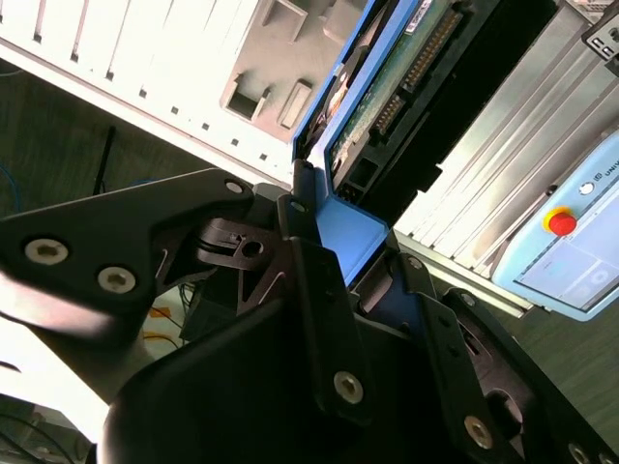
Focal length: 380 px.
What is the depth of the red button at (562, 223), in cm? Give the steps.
Actual size ≈ 3.1 cm
Edges: (552, 217), (573, 231)
Size in the image = sqrt((573 - 552)^2 + (231 - 217)^2) = 25 px
Depth = focal length * actual size / size in the image = 380 * 3.1 / 25 = 47.1 cm
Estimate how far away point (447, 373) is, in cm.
8.4
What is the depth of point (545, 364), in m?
1.936
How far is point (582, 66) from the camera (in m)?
0.438
